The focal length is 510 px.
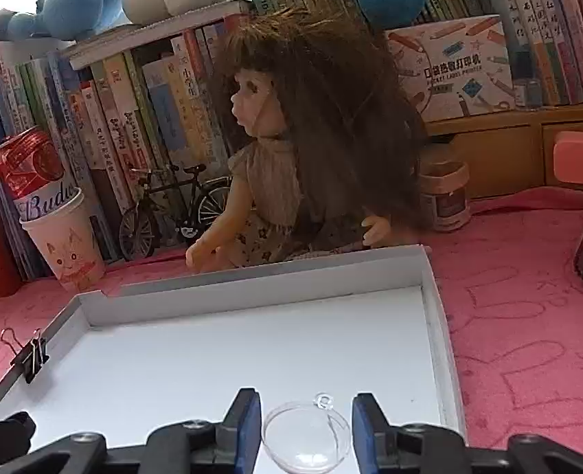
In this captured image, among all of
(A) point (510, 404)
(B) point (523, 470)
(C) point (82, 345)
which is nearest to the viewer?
(B) point (523, 470)

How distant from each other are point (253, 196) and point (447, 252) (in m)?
0.18

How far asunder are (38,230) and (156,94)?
0.643 ft

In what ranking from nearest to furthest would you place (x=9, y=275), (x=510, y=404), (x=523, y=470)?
(x=523, y=470), (x=510, y=404), (x=9, y=275)

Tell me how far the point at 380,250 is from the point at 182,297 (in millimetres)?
164

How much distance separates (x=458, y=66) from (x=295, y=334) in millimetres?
300

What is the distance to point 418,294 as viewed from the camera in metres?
0.37

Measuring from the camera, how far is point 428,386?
0.906 ft

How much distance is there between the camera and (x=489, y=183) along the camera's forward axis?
47.9cm

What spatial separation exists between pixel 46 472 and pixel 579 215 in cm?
47.5

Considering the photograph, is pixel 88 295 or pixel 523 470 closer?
pixel 523 470

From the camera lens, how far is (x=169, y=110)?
0.55 metres

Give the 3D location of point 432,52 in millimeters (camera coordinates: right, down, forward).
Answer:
(132, -178, 455)

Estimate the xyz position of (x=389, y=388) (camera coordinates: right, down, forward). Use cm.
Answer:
(5.6, 8.6, 28.2)

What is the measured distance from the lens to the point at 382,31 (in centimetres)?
45.7

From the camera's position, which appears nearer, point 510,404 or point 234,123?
point 510,404

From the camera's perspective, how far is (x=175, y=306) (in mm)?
413

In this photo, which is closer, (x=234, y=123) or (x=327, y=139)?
(x=327, y=139)

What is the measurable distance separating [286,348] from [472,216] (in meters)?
0.24

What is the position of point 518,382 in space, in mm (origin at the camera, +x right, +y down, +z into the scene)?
(128, 81, 262)

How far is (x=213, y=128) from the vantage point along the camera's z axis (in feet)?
1.79

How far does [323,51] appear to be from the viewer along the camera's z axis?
0.37 m

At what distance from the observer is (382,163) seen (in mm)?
391
